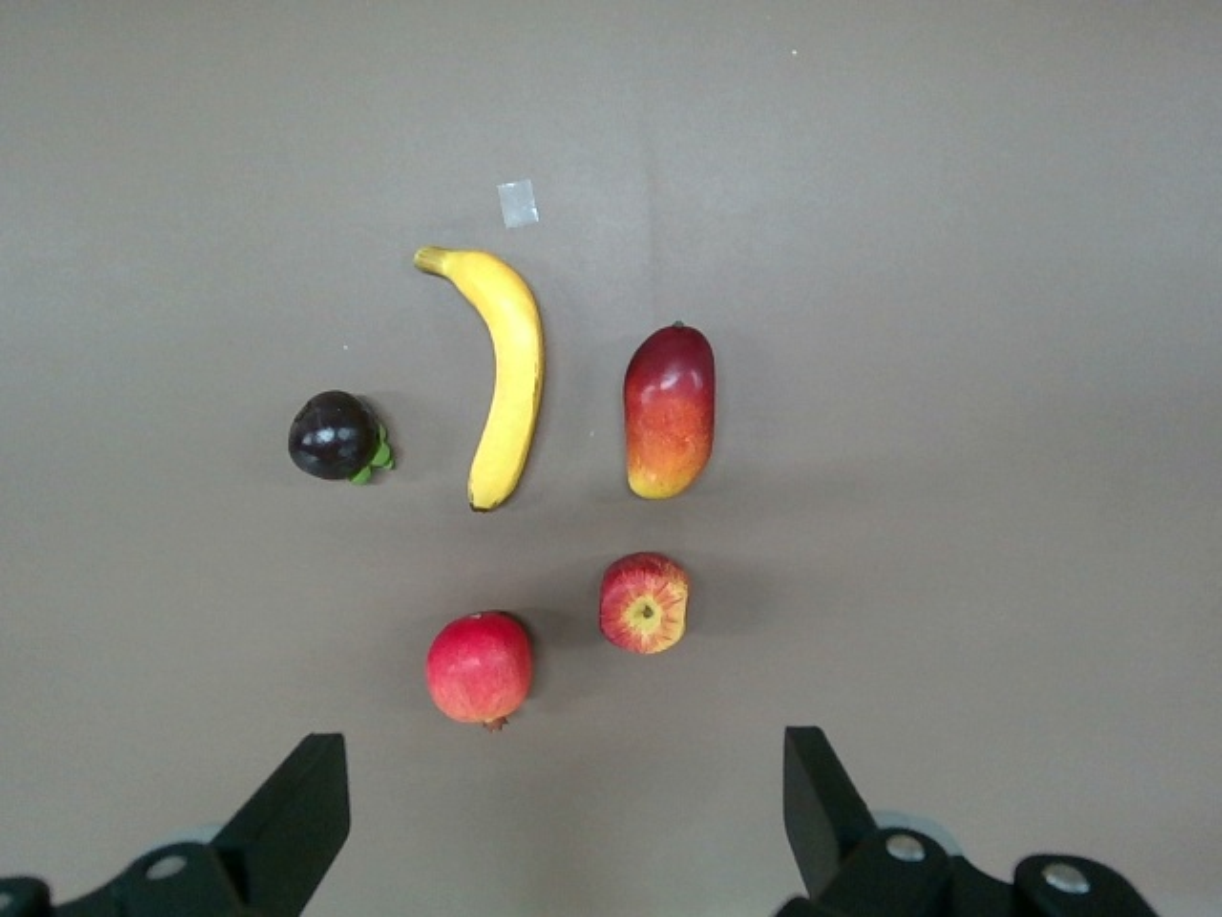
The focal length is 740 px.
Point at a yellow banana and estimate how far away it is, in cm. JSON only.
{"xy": [489, 285], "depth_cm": 50.2}
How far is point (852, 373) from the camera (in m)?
0.538
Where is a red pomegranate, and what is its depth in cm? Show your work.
Position in the image: (478, 667)
Edges: (463, 720), (496, 612)
Span in the image = sqrt((496 - 463)^2 + (720 - 612)^2) = 113 px
Actual span: about 7.8 cm
Depth = focal length * actual span / span in the image = 740 * 7.8 / 113 = 51.1 cm
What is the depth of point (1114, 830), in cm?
60.4
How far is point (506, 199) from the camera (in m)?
0.517
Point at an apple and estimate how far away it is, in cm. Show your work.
Position in the image: (642, 600)
Edges: (644, 553), (644, 652)
Span in the image = 652 - 553 = 99 px
Actual span: about 6.9 cm
Depth = focal length * actual span / span in the image = 740 * 6.9 / 99 = 51.6 cm
